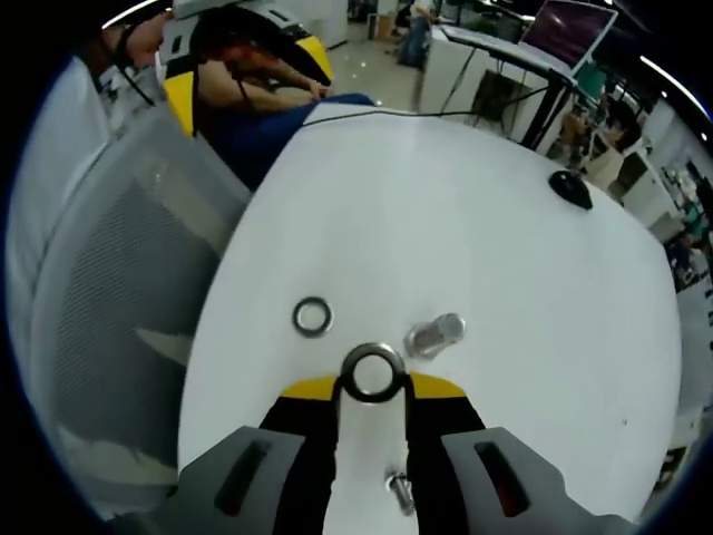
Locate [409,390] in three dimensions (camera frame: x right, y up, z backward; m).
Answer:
(0.020, -0.052, -0.093)

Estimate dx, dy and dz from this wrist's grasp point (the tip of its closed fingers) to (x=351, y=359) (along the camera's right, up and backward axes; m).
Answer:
(-0.011, 0.012, -0.003)

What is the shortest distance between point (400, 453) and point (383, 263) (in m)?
0.17

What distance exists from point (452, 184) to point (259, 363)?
285mm

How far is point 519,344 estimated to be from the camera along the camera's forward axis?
18.4 cm

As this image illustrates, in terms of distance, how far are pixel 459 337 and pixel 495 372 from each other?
9.5 centimetres

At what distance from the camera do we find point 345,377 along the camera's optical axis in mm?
124

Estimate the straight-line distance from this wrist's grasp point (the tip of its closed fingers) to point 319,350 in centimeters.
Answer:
7.1

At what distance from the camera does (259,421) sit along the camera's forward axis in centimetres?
15.4

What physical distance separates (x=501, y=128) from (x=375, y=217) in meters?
2.12

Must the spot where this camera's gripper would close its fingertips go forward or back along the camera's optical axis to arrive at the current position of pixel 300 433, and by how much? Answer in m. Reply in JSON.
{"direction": "back", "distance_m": 0.066}

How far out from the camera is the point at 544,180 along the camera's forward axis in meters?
0.29

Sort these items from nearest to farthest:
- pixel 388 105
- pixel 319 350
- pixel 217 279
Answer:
pixel 319 350 → pixel 217 279 → pixel 388 105

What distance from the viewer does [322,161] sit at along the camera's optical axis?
27.5cm

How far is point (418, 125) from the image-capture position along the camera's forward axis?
0.32 metres

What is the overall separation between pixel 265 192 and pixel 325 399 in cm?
24.8

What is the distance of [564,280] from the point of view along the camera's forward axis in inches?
8.39

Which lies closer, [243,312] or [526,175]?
[243,312]

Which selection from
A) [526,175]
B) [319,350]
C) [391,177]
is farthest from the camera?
[526,175]

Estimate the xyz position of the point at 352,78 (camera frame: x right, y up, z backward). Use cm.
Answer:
(-13.7, 220.0, -201.7)

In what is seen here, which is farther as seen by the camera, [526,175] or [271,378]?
[526,175]

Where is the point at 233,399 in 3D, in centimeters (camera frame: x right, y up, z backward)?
(-11.4, -11.0, -16.1)

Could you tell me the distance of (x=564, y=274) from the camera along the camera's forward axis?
0.710 ft

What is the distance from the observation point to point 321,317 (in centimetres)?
19.5

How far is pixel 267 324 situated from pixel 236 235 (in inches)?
4.27

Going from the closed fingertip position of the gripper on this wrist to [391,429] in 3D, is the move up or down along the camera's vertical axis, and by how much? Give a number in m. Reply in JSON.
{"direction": "down", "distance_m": 0.062}
